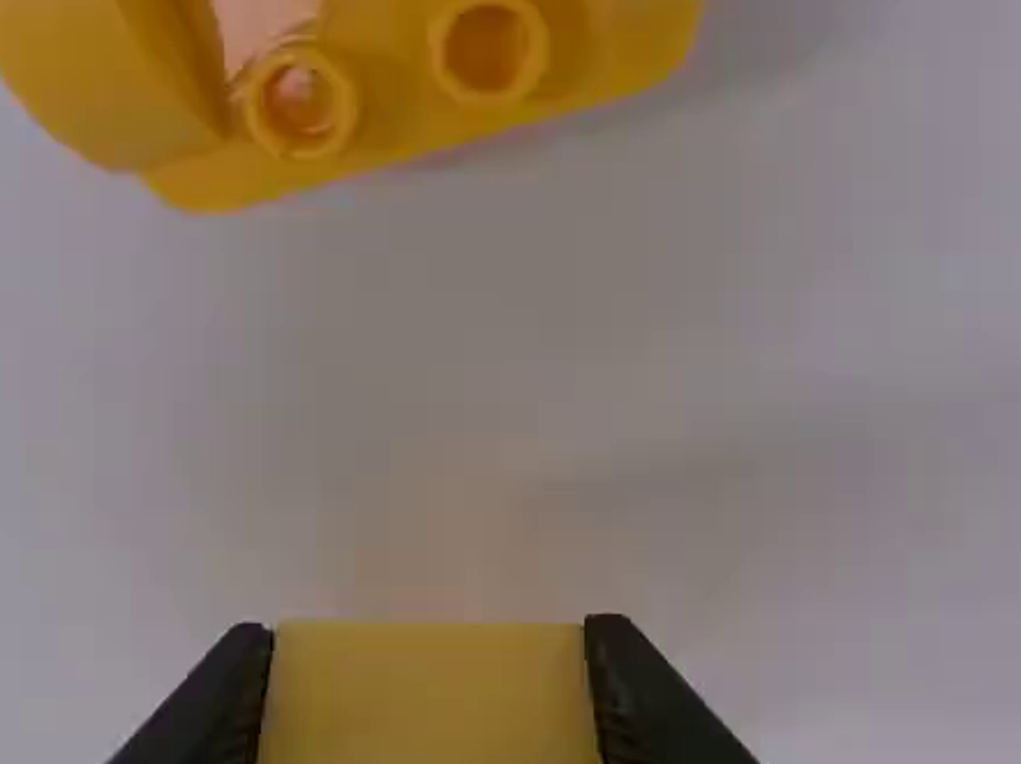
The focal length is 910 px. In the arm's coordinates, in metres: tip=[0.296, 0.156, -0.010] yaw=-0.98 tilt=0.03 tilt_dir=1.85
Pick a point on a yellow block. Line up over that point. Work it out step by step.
Yellow block: at (430, 732)
Spot straight below the gripper: (436, 670)
Gap right in the picture ≈ 0.000 m
Gap up in the picture ≈ 0.004 m
Picture right, in the arm's axes = (cos(yaw), sin(yaw)) = (cos(-0.98), sin(-0.98)) = (0.557, -0.830)
Picture up, in the arm's axes = (-sin(yaw), cos(yaw)) = (0.830, 0.557)
Move = gap right × picture right + gap up × picture up = 0.000 × (0.557, -0.830) + 0.004 × (0.830, 0.557) = (0.003, 0.002) m
Target = tip + move = (0.296, 0.156) + (0.003, 0.002) = (0.299, 0.158) m
Length of the move = √(0.003² + 0.002²) = 0.004 m
Lined up already (within 0.02 m)? 0.004 < 0.02, so yes
